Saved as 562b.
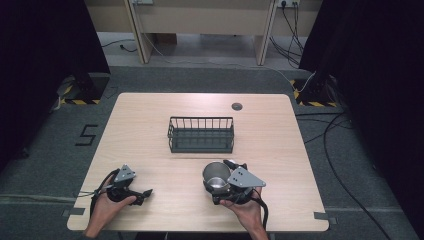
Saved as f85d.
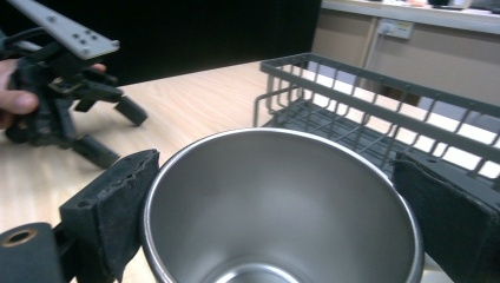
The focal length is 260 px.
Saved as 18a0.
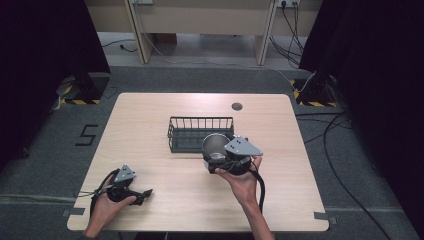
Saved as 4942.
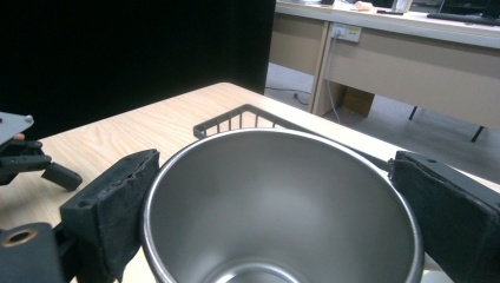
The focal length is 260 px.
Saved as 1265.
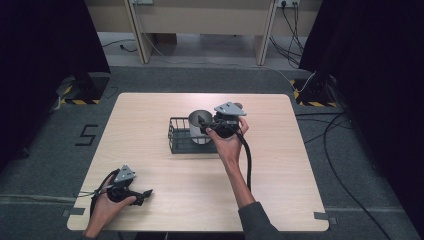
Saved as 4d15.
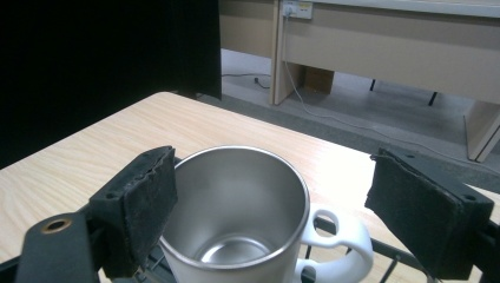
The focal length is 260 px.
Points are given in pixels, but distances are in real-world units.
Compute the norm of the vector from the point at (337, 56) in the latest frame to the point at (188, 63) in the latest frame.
~84.8cm.
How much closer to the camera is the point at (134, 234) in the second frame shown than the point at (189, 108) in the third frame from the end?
46.7cm.
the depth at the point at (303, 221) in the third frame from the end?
~11.5cm.
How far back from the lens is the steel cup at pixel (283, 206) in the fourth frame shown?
~11.9cm.
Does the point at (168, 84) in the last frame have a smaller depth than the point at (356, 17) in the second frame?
Yes.
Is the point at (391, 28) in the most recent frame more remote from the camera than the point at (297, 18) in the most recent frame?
No.
